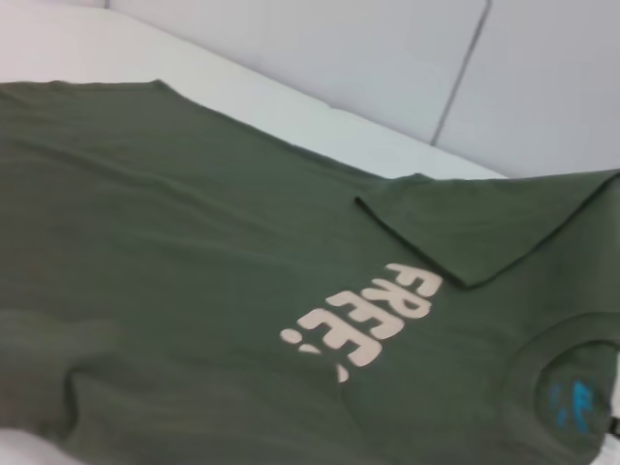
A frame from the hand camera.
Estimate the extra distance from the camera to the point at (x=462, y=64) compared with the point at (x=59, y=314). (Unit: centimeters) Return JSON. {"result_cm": 58.5}
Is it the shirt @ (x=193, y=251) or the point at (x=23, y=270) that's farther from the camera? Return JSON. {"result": "shirt @ (x=193, y=251)"}
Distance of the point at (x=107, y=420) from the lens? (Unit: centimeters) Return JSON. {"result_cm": 27.1}
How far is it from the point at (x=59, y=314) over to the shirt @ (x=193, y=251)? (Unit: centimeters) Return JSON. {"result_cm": 11.5}
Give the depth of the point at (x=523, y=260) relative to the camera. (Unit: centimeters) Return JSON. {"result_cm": 53.8}
